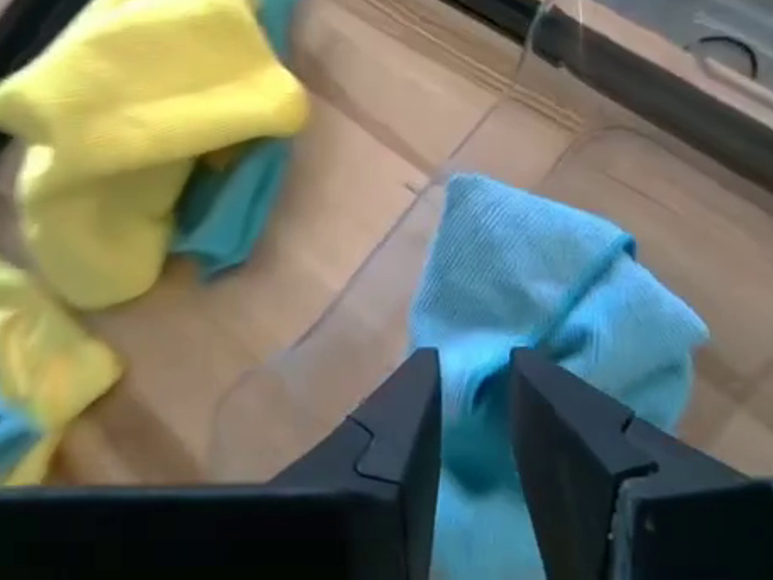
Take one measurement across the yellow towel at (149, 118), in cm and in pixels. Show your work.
True size ≈ 18.4 cm
Opposite edges: (23, 229), (256, 25)
Apparent size = √((256 - 23)² + (229 - 25)²) = 310 px
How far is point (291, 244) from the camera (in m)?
0.349
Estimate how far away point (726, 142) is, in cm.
27.9
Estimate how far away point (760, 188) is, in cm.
27.3
